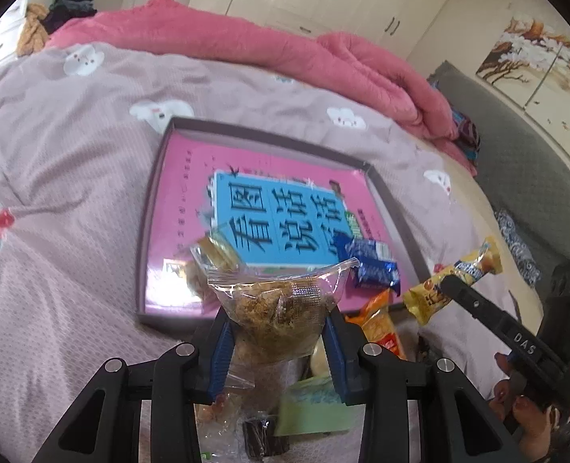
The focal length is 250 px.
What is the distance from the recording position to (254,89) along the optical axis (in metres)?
0.410

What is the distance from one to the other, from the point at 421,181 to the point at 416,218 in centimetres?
14.7

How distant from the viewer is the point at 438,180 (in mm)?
479

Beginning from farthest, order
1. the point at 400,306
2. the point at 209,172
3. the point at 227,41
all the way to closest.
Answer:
the point at 227,41, the point at 209,172, the point at 400,306

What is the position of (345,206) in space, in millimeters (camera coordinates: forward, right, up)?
(319, 80, 33)

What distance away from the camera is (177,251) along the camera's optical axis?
0.186 m

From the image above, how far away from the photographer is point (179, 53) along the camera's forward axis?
44.6 centimetres

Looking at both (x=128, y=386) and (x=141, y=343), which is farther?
(x=141, y=343)

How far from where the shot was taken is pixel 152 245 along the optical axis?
17.8 centimetres

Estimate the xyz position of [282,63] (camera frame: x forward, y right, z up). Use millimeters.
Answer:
(606, -6, 493)

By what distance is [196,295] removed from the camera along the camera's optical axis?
172mm

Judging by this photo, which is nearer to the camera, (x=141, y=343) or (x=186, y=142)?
(x=141, y=343)

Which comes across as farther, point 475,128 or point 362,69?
point 475,128

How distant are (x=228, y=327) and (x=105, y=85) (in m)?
0.411

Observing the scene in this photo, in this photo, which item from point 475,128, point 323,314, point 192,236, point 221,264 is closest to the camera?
point 323,314

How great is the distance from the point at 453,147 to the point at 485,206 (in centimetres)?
44.0

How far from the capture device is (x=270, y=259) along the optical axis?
22.0cm

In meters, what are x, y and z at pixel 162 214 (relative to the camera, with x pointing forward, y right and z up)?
(0.198, -0.107, 0.016)

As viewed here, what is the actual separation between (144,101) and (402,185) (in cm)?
43.4

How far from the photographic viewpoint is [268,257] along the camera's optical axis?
22.1cm

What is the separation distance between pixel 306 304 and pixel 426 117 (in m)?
1.175

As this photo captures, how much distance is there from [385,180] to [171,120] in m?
0.342

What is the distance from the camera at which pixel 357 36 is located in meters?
0.797
